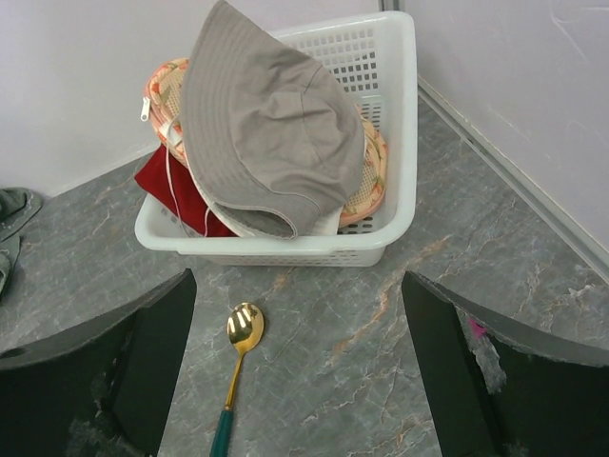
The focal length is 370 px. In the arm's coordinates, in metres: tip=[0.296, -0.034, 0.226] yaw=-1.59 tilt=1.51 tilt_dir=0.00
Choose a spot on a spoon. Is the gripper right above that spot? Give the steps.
Spoon: at (238, 367)
Where the gripper would land: (371, 400)
Offset right in the picture ≈ -0.124 m
Offset up in the picture ≈ 0.037 m
Picture right, in the arm's axes = (cos(yaw), sin(yaw)) = (cos(-1.59), sin(-1.59)) = (-0.019, -1.000)
Picture up, in the arm's axes = (-sin(yaw), cos(yaw)) = (1.000, -0.019)
Move = offset right × picture right + offset up × picture up = -0.124 × (-0.019, -1.000) + 0.037 × (1.000, -0.019) = (0.039, 0.123) m
New position = tip + move = (0.296, -0.034) + (0.039, 0.123) = (0.335, 0.089) m
Length of the move = √(0.039² + 0.123²) = 0.129 m
Lined up (within 0.02 m)? 0.129 ≥ 0.02, so no
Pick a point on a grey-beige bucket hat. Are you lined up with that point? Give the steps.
Grey-beige bucket hat: at (271, 124)
Where the gripper would land: (371, 400)
Offset right in the picture ≈ -0.061 m
Offset up in the picture ≈ 0.251 m
Picture right, in the arm's axes = (cos(yaw), sin(yaw)) = (cos(-1.59), sin(-1.59)) = (-0.019, -1.000)
Picture up, in the arm's axes = (-sin(yaw), cos(yaw)) = (1.000, -0.019)
Move = offset right × picture right + offset up × picture up = -0.061 × (-0.019, -1.000) + 0.251 × (1.000, -0.019) = (0.252, 0.056) m
New position = tip + move = (0.296, -0.034) + (0.252, 0.056) = (0.548, 0.022) m
Length of the move = √(0.252² + 0.056²) = 0.258 m
Lined up (within 0.02 m)? 0.258 ≥ 0.02, so no
